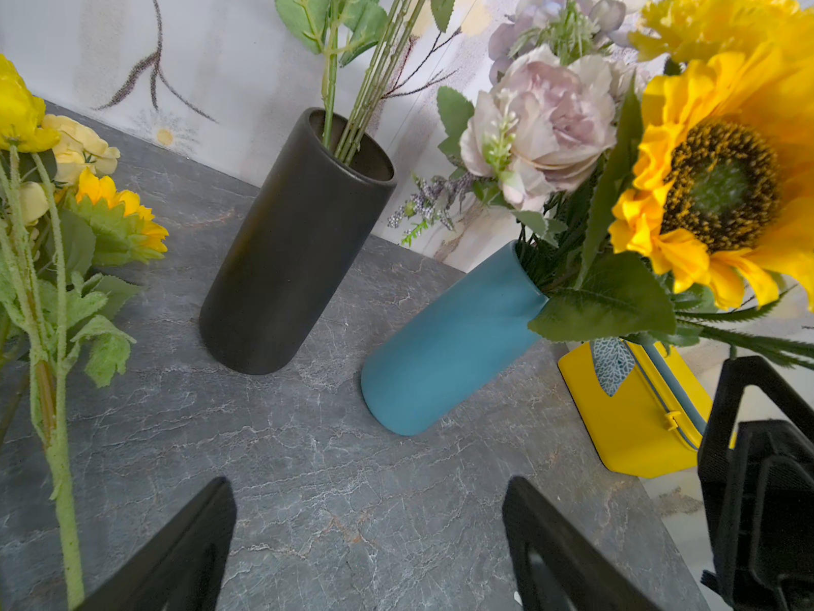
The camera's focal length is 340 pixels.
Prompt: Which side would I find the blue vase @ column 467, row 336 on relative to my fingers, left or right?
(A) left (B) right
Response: B

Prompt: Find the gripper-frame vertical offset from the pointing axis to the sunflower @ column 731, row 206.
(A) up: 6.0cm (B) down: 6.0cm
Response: A

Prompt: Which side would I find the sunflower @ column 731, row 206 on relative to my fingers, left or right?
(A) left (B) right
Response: B

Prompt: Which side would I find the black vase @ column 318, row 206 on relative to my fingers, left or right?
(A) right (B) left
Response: B

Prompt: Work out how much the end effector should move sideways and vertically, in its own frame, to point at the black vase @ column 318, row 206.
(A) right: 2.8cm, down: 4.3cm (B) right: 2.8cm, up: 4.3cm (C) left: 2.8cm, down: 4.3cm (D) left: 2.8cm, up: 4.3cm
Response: D

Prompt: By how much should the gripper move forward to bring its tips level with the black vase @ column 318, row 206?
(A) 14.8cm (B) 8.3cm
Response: A

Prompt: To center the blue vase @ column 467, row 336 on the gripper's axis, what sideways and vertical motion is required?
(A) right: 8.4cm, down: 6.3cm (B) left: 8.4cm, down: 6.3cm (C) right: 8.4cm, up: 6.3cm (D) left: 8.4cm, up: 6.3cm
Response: A

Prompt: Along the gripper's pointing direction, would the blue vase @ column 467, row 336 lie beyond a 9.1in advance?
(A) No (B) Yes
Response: A

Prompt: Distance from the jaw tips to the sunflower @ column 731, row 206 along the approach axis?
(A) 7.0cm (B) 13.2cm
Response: A

